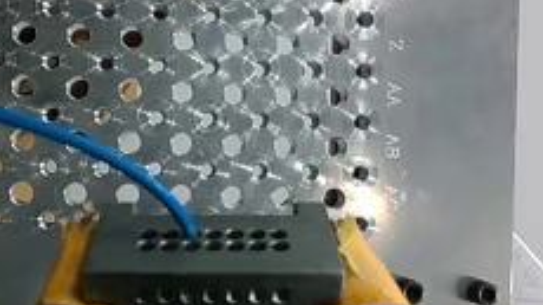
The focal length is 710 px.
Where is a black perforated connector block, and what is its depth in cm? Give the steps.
Location: (256, 270)
Endpoints: (88, 263), (338, 260)
Size in the image = sqrt((338 - 88)**2 + (263 - 260)**2) = 250 px
Actual size ~ 3.8 cm
Distance from the camera = focal length * actual size / size in the image = 710 * 3.8 / 250 = 10.8 cm
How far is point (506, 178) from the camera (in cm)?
28.2
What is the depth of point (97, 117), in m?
0.270
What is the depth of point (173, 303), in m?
0.108
